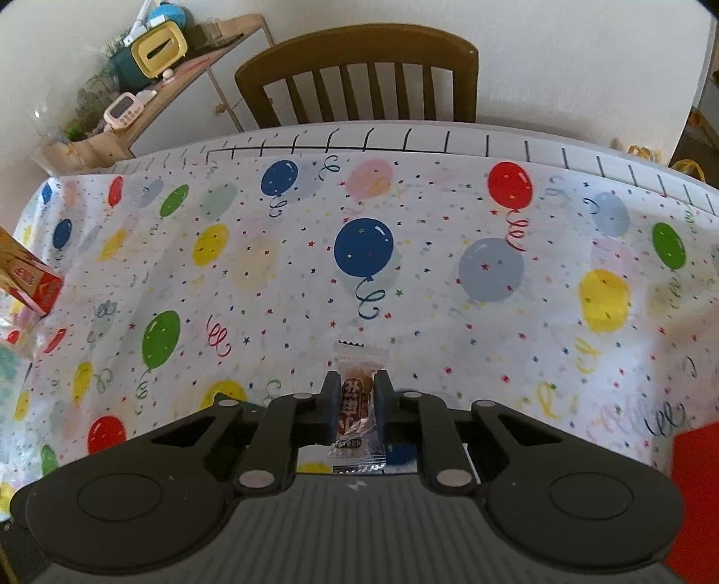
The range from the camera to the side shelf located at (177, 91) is 49.3cm.
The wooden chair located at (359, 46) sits 45.1cm from the camera.
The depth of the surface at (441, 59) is 41.2cm.
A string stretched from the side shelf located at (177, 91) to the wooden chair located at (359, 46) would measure 35.7cm.
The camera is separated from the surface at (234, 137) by 34.8cm.
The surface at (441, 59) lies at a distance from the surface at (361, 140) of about 28.5cm.
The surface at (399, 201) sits 24.9cm from the camera.
